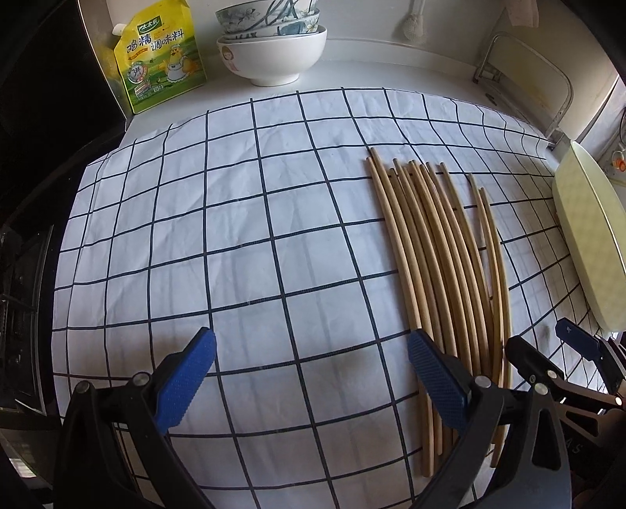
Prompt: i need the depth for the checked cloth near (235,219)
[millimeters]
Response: Roughly 161 millimeters.

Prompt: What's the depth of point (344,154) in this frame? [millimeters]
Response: Roughly 186 millimeters.

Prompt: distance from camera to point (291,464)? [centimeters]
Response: Roughly 10.1 centimeters.

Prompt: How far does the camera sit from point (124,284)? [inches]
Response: Roughly 5.5 inches.

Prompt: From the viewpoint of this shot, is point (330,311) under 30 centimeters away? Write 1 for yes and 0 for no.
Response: 1

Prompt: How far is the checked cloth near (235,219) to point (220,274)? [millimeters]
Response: Roughly 41 millimeters.

